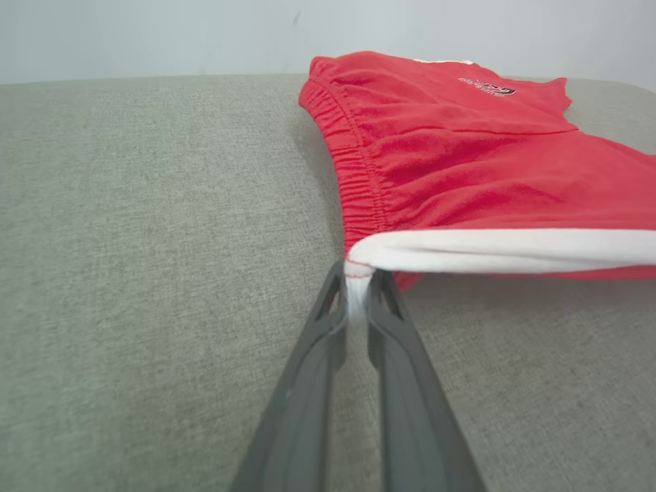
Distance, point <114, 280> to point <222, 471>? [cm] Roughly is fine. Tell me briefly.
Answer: Estimated: 8 cm.
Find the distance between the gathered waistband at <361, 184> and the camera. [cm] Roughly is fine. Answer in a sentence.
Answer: I'd estimate 14 cm.
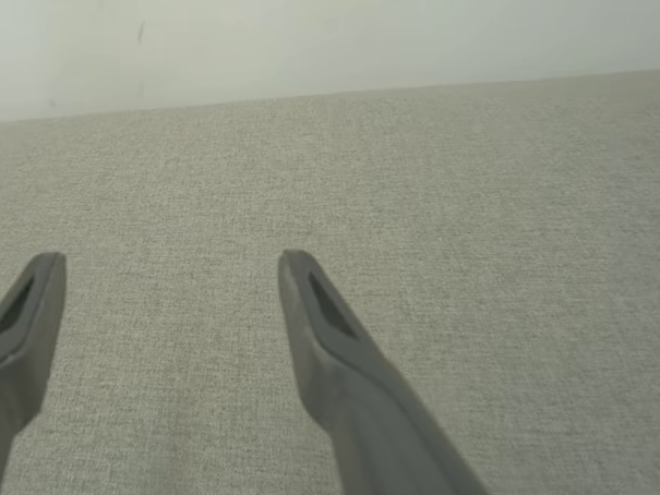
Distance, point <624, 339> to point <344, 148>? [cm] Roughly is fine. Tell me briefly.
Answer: Estimated: 15 cm.
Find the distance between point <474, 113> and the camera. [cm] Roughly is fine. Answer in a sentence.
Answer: I'd estimate 34 cm.
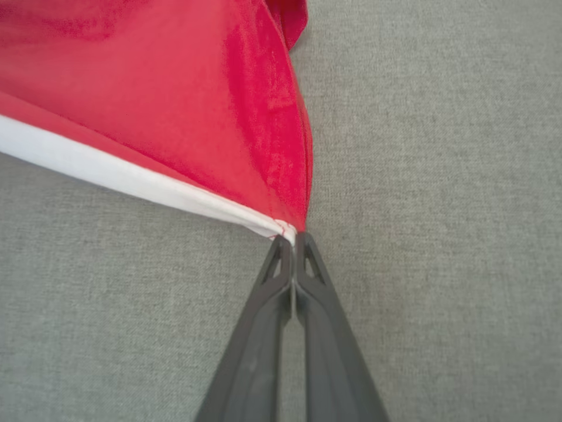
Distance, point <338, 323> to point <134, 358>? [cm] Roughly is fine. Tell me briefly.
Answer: Estimated: 9 cm.
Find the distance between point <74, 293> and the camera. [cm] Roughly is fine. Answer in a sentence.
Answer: I'd estimate 13 cm.
